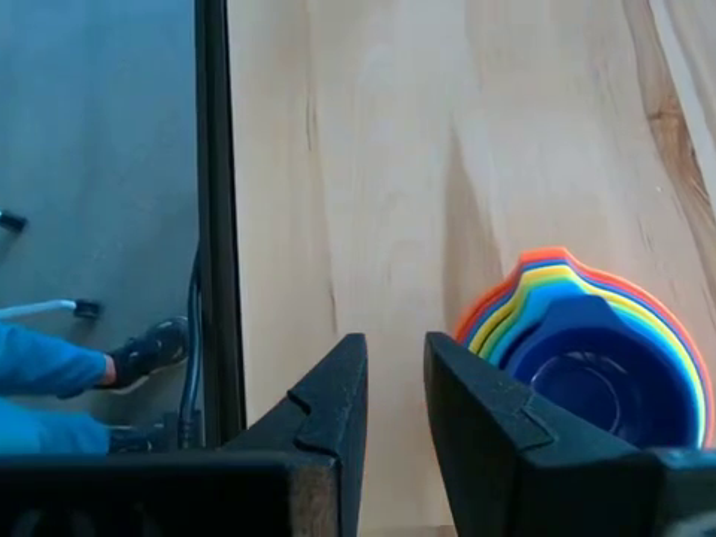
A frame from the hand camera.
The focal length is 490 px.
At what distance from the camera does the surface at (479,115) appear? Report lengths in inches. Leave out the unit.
9.8

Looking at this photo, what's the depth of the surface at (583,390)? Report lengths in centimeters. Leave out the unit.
15.6

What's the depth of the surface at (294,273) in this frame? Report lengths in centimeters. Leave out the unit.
25.3

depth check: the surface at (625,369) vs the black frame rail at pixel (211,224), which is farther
black frame rail at pixel (211,224)

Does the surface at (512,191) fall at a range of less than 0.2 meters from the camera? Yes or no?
no

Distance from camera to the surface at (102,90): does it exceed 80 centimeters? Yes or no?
yes

